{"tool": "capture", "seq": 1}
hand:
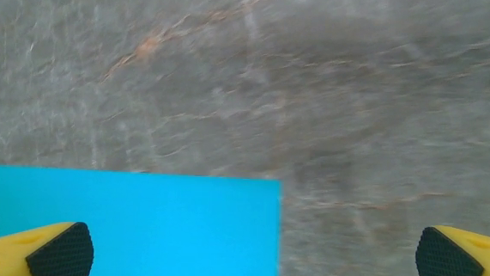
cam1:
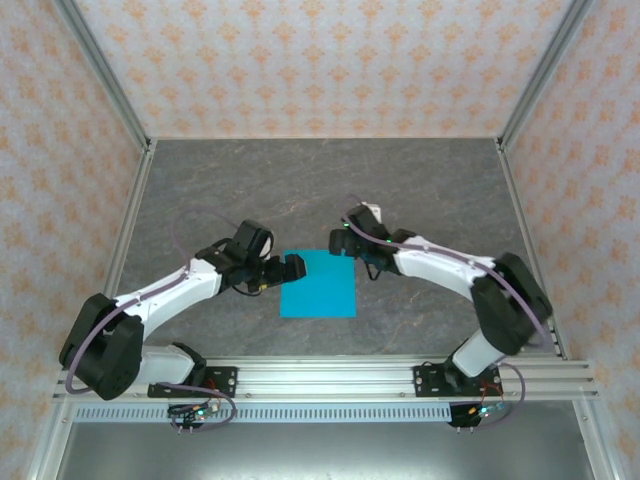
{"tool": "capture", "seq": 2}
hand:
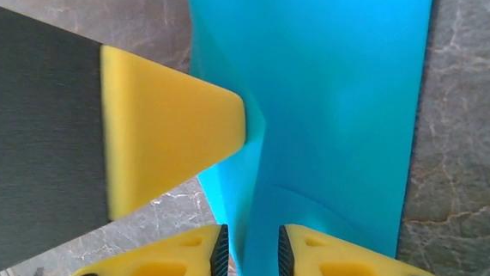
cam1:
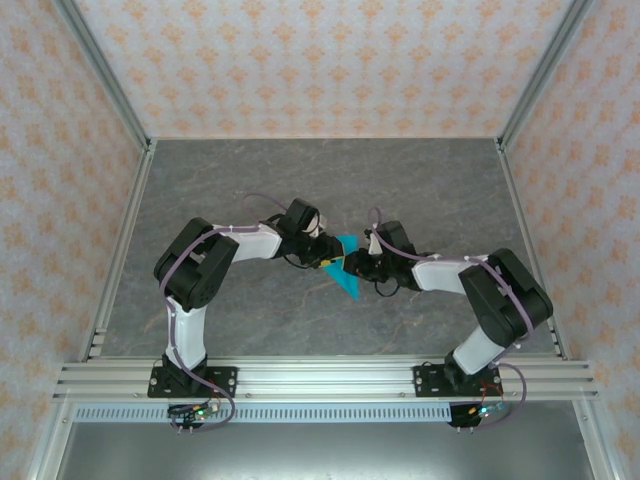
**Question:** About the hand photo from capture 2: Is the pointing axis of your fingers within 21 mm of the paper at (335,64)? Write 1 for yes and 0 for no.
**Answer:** 0

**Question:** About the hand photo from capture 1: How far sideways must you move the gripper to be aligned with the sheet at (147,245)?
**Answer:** For the sheet at (147,245): 55 mm left.

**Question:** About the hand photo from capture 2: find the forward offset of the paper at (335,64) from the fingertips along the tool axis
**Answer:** I'd say 22 mm.

